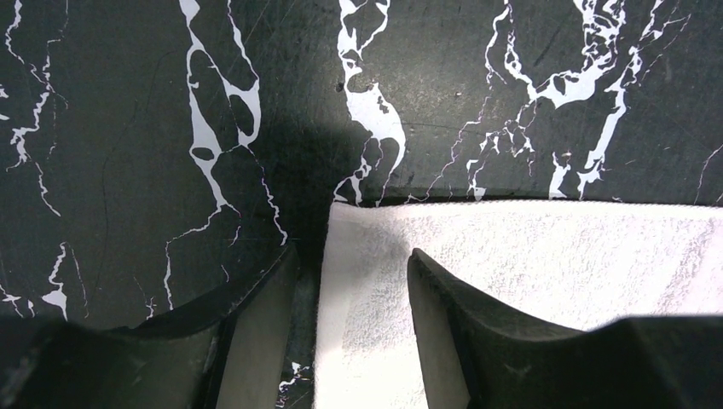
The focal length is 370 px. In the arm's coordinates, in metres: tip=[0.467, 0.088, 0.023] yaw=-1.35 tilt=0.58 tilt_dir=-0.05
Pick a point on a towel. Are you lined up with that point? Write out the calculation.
Towel: pixel (588, 263)
Going straight down, the gripper lands at: (348, 249)
Offset right in the picture ≈ 0.115 m
Offset up in the picture ≈ -0.017 m
Picture right, in the arm's axes = (cos(yaw), sin(yaw)) = (cos(-1.35), sin(-1.35)) = (0.219, -0.976)
Picture up, in the arm's axes = (-sin(yaw), cos(yaw)) = (0.976, 0.219)
Move = offset right × picture right + offset up × picture up = 0.115 × (0.219, -0.976) + (-0.017) × (0.976, 0.219) = (0.009, -0.116) m
Target = tip + move = (0.467, 0.088) + (0.009, -0.116) = (0.476, -0.028) m
Length of the move = √(0.009² + (-0.116)²) = 0.116 m
Lined up (within 0.02 m)? 0.116 ≥ 0.02, so no
